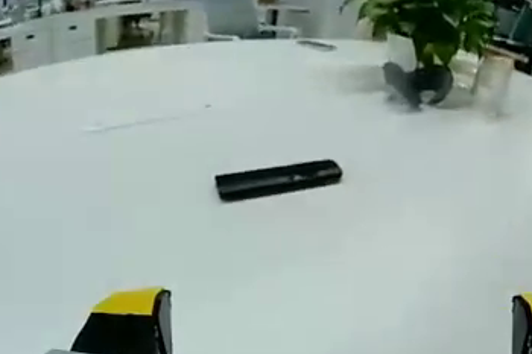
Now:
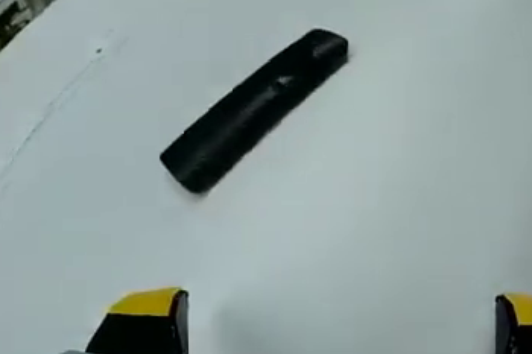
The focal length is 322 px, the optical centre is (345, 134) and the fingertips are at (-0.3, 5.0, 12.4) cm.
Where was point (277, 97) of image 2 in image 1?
[288, 182]
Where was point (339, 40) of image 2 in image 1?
[338, 171]
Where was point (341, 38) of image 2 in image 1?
[339, 171]
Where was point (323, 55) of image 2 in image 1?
[323, 176]
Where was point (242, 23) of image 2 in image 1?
[297, 137]
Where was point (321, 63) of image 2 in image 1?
[321, 179]
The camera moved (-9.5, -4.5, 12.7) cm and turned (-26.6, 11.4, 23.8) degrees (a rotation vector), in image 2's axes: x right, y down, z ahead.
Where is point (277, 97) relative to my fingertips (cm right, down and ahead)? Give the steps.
In image 1: (288, 182)
Lens distortion: small
Without the rotation = (288, 182) rotated by (26.6, -11.4, -23.8) degrees = (211, 67)
Shift in x = 211 - 277 = -66 px
Pixels from centre = 211 - 345 = -134 px
Depth = (focal length * move right - pixels from centre * move ahead) / shift = (322 * (-9.5) - (-134) * 12.7) / (-66) = (-3059 - (-1701.8)) / (-66) = -1357.2 / (-66) = 20.6 cm
Right of the camera ~ -4.5 cm
Down from the camera ~ -2.4 cm
From the fingertips = (right, down, depth) - fingertips = (-4.5, -2.4, 20.6) - (-0.3, 5.0, 12.4) = (-4.2, -7.4, 8.2) cm
Between the fingers? no
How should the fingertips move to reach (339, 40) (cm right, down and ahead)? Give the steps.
In image 1: (338, 171)
Lens distortion: small
Without the rotation = (338, 171) rotated by (26.6, -11.4, -23.8) degrees = (255, 34)
Shift in x = 255 - 339 = -84 px
Pixels from centre = 255 - 345 = -90 px
Depth = (focal length * move right - pixels from centre * move ahead) / shift = (322 * (-9.5) - (-90) * 12.7) / (-84) = (-3059 - (-1143)) / (-84) = -1916 / (-84) = 22.8 cm
Right of the camera ~ -0.5 cm
Down from the camera ~ -6.9 cm
From the fingertips = (right, down, depth) - fingertips = (-0.5, -6.9, 22.8) - (-0.3, 5.0, 12.4) = (-0.2, -11.9, 10.4) cm
Between the fingers? no
